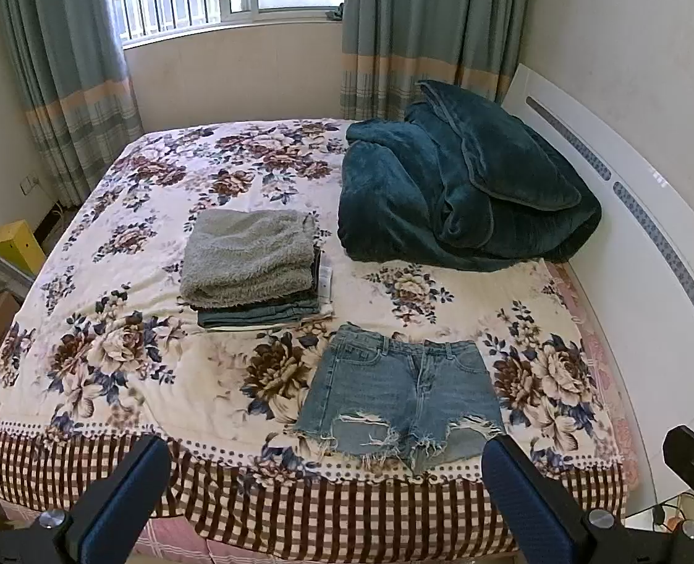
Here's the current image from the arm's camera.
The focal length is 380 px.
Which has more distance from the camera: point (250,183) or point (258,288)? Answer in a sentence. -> It's point (250,183).
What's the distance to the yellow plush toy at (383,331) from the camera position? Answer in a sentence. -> I can't answer that: there isn't a yellow plush toy in the photo.
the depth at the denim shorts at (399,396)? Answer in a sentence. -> It's 34.5 inches away.
